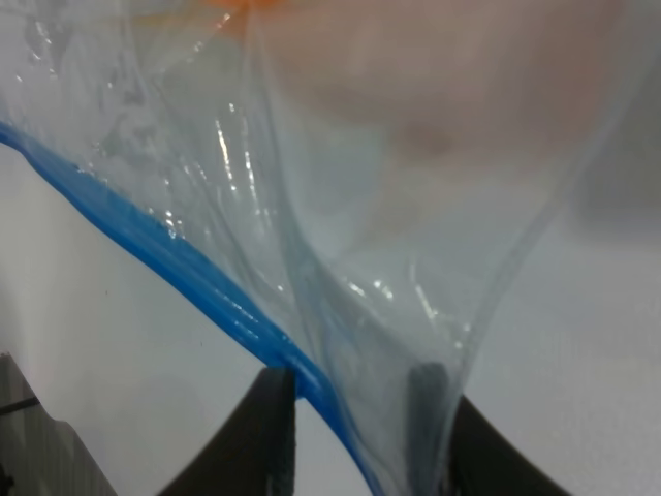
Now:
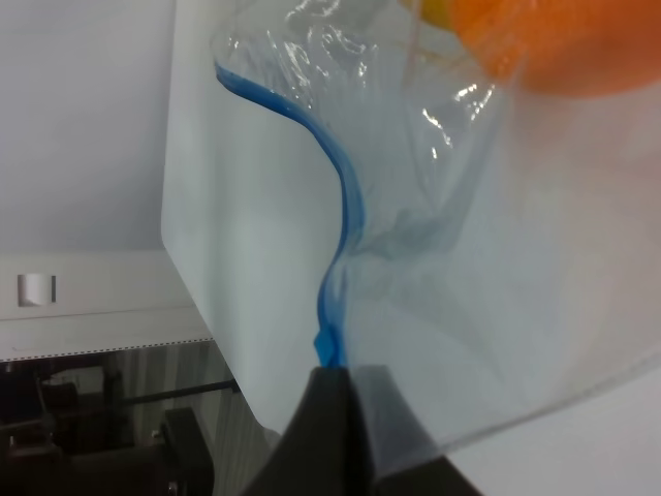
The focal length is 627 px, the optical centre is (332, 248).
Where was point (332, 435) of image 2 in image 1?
on the gripper
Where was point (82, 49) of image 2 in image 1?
out of view
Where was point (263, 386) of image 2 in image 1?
[45, 388]
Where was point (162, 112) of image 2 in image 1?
out of view
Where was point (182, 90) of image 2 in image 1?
out of view
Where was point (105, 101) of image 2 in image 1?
out of view
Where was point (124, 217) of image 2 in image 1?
out of view
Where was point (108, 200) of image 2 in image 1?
out of view
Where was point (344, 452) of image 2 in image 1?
on the gripper
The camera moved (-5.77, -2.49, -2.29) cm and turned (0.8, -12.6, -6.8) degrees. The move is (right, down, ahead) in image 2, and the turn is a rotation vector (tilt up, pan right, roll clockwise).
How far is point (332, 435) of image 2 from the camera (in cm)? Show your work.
Match in image 1: it moves with the camera, so can't triangulate
Estimated depth: about 9.1 cm
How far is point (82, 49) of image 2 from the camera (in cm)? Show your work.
Match in image 1: out of view, so can't triangulate
Estimated depth: about 64.0 cm
